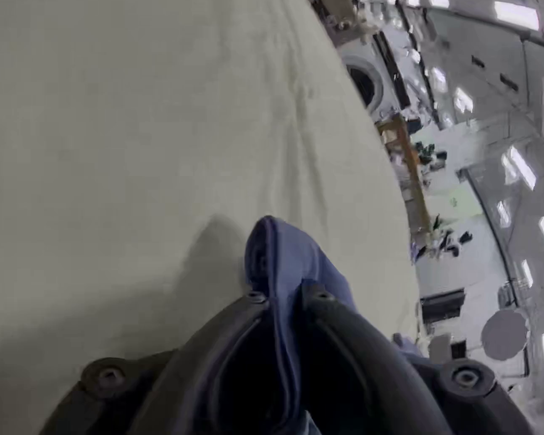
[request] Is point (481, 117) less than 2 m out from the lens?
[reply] no
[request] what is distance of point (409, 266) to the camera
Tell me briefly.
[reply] Approximately 0.93 m.
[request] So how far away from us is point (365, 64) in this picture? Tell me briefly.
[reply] Looks like 1.23 m.
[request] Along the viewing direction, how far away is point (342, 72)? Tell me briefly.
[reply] 0.70 m or so.
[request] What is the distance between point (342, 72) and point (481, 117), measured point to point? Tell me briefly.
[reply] Roughly 7.84 m.
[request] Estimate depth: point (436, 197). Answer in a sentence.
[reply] It's 4.97 m away.
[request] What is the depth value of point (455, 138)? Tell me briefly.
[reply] Maybe 5.45 m.
